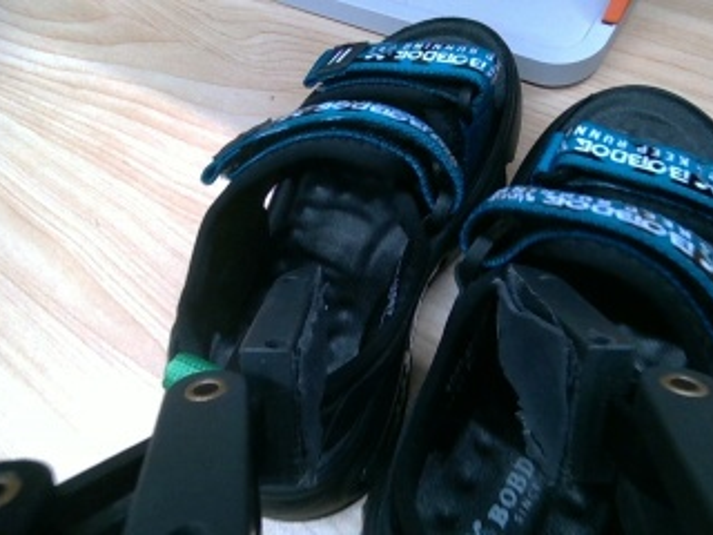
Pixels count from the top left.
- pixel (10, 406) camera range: 20 cm.
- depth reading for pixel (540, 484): 11 cm.
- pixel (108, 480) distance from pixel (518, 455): 9 cm.
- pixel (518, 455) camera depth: 12 cm.
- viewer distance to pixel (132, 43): 28 cm.
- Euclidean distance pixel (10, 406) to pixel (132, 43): 20 cm.
